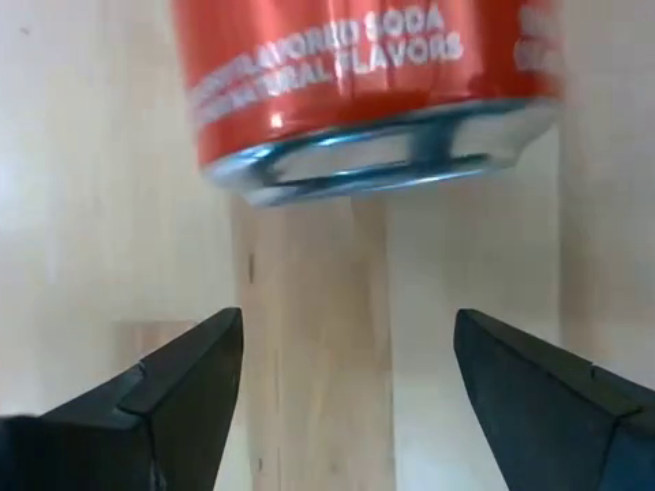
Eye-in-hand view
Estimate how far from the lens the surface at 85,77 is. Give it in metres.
~0.124m
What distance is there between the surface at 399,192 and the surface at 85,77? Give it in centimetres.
~9.5cm
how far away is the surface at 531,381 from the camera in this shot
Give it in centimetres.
~7.7cm
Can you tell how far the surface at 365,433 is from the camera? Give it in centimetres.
~12.5cm
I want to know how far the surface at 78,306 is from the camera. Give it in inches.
~5.2in
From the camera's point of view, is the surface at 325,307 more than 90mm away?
yes
